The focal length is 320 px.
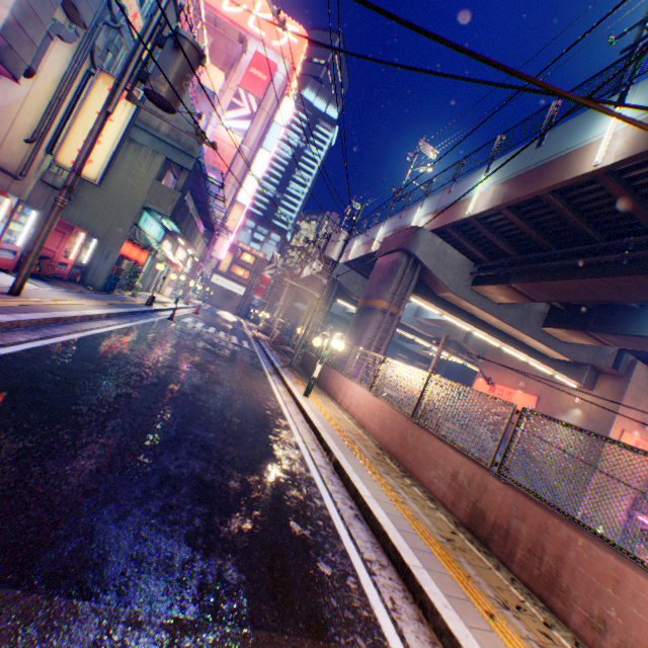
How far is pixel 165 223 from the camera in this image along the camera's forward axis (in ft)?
52.4

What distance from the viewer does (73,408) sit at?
13.8 feet

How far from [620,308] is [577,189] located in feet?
28.1

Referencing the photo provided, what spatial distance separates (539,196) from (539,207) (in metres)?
1.17

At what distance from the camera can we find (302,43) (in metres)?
36.4

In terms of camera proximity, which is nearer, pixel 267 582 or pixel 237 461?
pixel 267 582

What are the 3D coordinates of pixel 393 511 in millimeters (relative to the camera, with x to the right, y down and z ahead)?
(1040, 2817, 4859)

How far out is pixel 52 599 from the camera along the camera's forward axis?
1969 millimetres

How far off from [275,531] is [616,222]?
13.6 metres

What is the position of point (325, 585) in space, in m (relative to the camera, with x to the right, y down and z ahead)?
(0.01, 2.49, 3.08)

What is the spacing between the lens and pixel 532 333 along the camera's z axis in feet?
61.3

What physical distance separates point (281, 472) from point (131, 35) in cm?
1516

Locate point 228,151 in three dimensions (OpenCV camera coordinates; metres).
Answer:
(-10.08, -18.18, 34.12)

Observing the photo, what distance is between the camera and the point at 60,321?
7391 millimetres

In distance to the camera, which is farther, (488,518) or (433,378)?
(433,378)

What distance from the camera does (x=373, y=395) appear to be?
33.1 feet

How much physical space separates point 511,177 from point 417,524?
12.6m

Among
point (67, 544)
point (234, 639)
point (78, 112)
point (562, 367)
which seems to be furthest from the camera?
point (562, 367)

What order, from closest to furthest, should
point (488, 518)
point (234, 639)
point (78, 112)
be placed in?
point (234, 639) < point (488, 518) < point (78, 112)

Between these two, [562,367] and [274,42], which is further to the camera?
[274,42]

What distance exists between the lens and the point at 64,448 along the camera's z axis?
11.0 ft

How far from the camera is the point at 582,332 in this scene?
1677 centimetres

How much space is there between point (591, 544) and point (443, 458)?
268 centimetres
